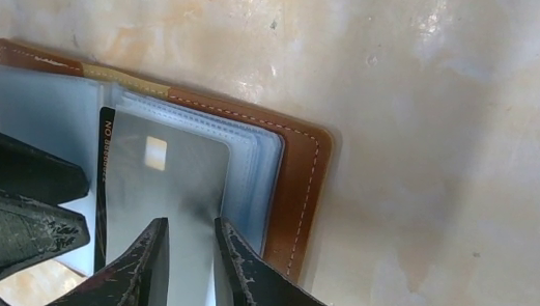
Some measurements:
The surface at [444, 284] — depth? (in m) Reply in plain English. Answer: 0.129 m from the camera.
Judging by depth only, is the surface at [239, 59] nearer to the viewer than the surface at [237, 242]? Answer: No
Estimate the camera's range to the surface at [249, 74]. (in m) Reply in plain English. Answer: It's about 0.139 m away.
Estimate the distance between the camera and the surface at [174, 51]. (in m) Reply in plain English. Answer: Maybe 0.150 m.
